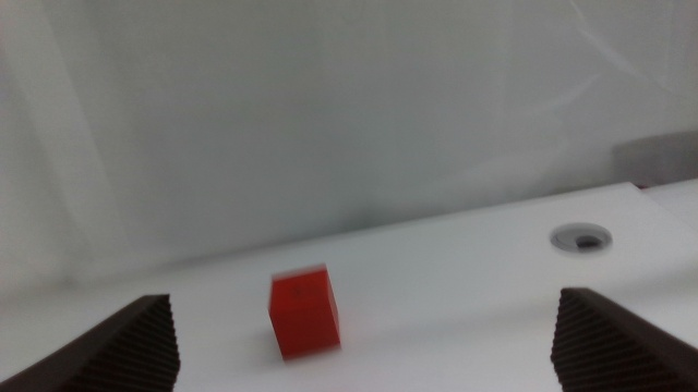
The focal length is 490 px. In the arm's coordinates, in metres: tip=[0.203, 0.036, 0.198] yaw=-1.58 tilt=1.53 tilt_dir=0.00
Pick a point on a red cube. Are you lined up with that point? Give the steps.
Red cube: at (307, 311)
Spot straight below the gripper: below the picture
Gap right in the picture ~ -0.063 m
Gap up in the picture ~ 0.233 m
Picture right, in the arm's axes = (cos(yaw), sin(yaw)) = (cos(-1.58), sin(-1.58)) = (-0.009, -1.000)
Picture up, in the arm's axes = (-sin(yaw), cos(yaw)) = (1.000, -0.009)
Move = gap right * picture right + gap up * picture up = -0.063 * (-0.009, -1.000) + 0.233 * (1.000, -0.009) = (0.234, 0.061) m
Goal = tip + move = (0.203, 0.036) + (0.234, 0.061) = (0.437, 0.097) m
Length of the move = sqrt(0.234**2 + 0.061**2) = 0.242 m
Lined up (within 0.02 m)? 0.242 >= 0.02, so no
